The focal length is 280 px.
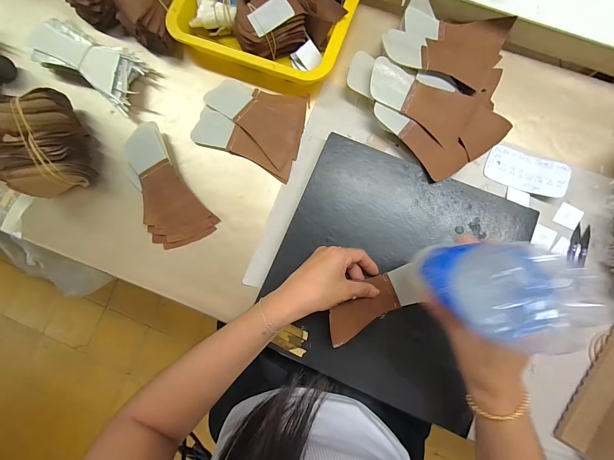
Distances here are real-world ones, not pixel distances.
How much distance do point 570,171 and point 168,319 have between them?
4.215 ft

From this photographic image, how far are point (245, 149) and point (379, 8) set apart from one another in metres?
0.297

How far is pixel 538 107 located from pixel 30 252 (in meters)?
0.808

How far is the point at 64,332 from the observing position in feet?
3.539

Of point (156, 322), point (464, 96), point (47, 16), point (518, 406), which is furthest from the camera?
point (156, 322)

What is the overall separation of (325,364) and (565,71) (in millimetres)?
551

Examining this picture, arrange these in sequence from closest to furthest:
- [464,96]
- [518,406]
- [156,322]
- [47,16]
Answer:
[518,406] < [464,96] < [47,16] < [156,322]

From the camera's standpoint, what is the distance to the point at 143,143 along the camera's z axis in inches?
16.01

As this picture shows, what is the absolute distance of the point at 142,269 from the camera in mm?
421

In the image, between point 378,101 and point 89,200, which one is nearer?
point 378,101

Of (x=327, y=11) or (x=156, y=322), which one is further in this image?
(x=156, y=322)

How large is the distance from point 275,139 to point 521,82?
0.374 m

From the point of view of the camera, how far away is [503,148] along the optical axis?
403mm

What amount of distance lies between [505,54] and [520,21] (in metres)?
0.041

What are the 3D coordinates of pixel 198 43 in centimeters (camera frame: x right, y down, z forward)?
(-15.6, -26.8, 40.3)

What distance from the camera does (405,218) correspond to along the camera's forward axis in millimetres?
382

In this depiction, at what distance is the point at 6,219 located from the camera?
428mm

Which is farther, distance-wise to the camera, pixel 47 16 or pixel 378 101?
pixel 47 16

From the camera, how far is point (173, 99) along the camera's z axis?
1.446 ft

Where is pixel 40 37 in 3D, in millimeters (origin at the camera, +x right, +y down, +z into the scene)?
(-397, -286, 417)

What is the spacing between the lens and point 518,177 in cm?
39.8

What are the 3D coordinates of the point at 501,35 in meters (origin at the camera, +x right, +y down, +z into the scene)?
(0.290, -0.292, 0.421)

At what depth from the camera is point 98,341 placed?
1168 mm
